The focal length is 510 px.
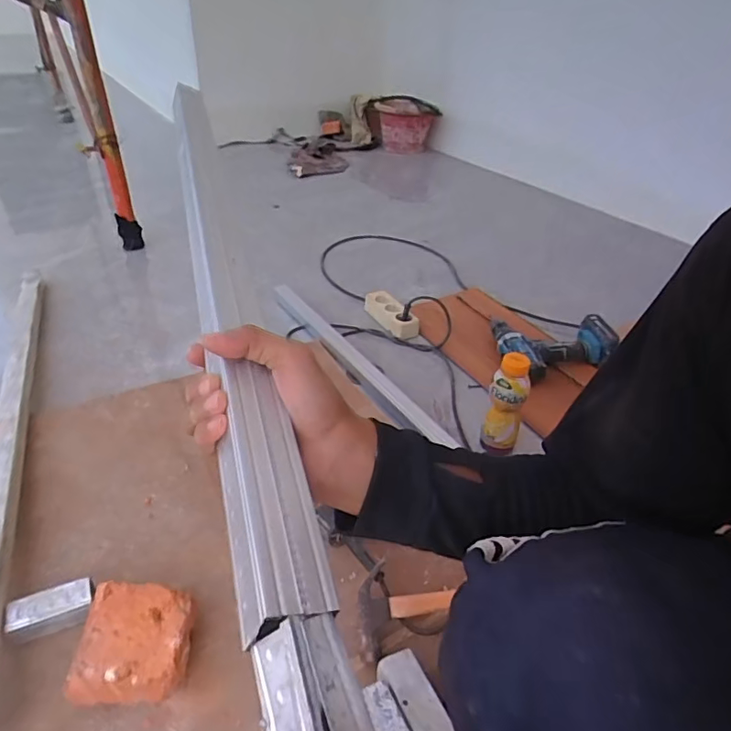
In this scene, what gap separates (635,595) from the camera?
0.207 meters

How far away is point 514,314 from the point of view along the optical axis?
1.240 metres

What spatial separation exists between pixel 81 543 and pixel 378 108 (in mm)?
2339

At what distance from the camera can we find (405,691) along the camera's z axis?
0.515m

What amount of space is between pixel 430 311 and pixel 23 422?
0.801 meters

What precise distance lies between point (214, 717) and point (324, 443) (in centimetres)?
40.8

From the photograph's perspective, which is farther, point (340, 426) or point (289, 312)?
point (289, 312)

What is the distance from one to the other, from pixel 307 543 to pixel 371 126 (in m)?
2.605

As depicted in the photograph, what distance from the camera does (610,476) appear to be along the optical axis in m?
0.334

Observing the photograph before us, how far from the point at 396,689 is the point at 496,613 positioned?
0.367 m

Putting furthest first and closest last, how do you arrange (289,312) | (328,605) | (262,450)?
(289,312) > (262,450) > (328,605)

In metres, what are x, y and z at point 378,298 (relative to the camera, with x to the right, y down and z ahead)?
(0.031, -0.156, 1.191)

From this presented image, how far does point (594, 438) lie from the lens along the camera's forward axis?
34.4 centimetres

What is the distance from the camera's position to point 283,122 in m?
2.599

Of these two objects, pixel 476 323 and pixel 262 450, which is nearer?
pixel 262 450

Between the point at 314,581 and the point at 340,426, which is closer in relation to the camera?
the point at 314,581

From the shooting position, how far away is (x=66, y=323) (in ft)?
3.774

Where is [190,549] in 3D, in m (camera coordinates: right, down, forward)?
(-0.237, 0.248, 0.693)

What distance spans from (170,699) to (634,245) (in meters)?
1.674

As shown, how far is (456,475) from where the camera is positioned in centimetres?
32.9

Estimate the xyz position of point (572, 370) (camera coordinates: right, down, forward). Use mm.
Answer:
(393, 10, 978)

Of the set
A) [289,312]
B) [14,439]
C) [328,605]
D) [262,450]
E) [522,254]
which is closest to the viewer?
[328,605]

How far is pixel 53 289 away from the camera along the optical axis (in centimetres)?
125.5
